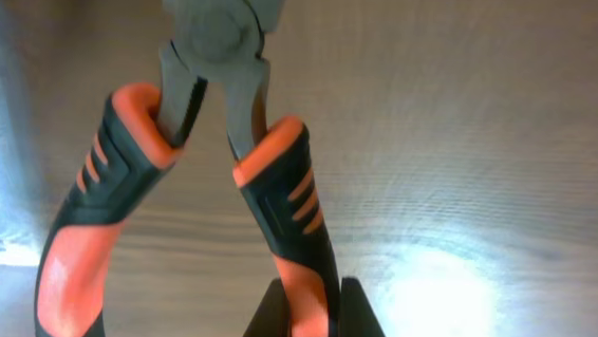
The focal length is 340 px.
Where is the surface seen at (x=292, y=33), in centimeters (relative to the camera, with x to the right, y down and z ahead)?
(-0.3, -7.0, 17.8)

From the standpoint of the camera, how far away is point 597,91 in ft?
0.59

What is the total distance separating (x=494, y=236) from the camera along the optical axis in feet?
0.68

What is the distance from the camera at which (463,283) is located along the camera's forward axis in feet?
0.71

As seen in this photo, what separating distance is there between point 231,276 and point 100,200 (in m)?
0.17

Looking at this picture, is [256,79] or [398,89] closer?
[256,79]

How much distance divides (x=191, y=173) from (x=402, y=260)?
140 mm

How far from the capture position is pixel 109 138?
68 millimetres

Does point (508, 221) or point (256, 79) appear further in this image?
point (508, 221)

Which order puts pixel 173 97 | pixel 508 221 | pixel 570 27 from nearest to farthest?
1. pixel 173 97
2. pixel 570 27
3. pixel 508 221

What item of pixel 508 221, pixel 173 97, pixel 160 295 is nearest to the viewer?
pixel 173 97

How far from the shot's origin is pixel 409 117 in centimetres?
18.8

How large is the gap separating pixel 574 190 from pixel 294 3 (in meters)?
0.19

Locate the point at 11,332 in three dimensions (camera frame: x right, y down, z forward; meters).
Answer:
(-0.203, 0.116, 0.245)

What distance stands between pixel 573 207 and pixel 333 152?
0.15 meters

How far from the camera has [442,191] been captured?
0.655ft

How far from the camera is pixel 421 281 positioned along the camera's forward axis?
0.22 metres

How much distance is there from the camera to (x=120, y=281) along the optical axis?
22.8 cm

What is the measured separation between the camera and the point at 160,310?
23.4cm

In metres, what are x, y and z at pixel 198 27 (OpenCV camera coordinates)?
(-0.020, -0.028, 0.069)

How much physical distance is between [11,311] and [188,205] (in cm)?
15.5

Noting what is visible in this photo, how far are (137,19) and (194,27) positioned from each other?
137 millimetres

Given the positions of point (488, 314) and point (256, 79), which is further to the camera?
point (488, 314)
